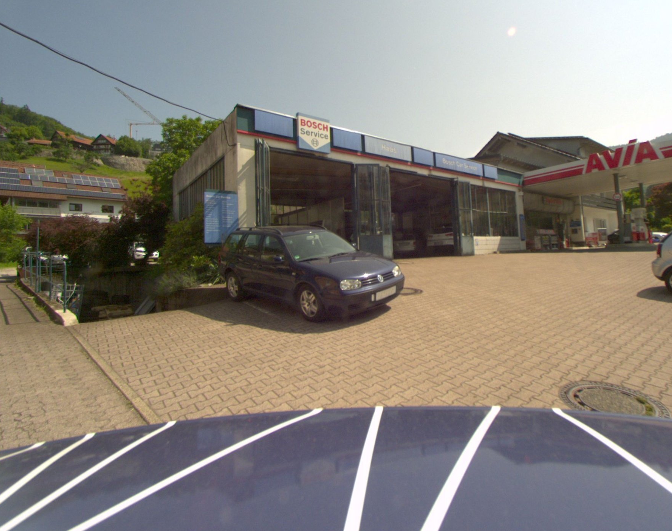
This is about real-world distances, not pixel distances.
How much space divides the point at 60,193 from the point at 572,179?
67073 mm

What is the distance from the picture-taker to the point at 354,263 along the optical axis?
6.14 metres

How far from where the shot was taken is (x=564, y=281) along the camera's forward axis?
28.6 feet

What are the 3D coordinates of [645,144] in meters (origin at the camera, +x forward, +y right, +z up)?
(14.12, 14.59, 5.66)

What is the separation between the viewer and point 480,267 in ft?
38.9

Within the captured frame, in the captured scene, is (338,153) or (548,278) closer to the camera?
(548,278)

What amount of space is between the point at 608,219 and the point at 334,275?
35.6m

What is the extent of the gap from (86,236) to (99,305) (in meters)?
3.04

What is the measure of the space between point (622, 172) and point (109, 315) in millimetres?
25095

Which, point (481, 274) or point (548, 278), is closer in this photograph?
point (548, 278)

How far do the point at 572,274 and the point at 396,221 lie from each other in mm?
18094

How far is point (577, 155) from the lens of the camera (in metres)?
22.3

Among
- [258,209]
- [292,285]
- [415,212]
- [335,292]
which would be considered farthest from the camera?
[415,212]

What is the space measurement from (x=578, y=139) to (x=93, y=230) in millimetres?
31593

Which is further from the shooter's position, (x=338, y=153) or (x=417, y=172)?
(x=417, y=172)

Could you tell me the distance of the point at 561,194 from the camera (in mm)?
21828

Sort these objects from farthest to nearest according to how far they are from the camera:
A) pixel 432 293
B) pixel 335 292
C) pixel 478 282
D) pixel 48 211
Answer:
pixel 48 211, pixel 478 282, pixel 432 293, pixel 335 292

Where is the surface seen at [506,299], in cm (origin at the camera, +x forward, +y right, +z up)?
(691, 358, -72)

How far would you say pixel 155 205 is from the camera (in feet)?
54.4

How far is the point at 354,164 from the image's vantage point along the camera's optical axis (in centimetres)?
1271

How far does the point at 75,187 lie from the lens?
2348 inches

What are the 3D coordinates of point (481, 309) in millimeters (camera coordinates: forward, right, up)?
(6188, 2713, -820)

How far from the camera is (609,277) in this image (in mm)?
8842
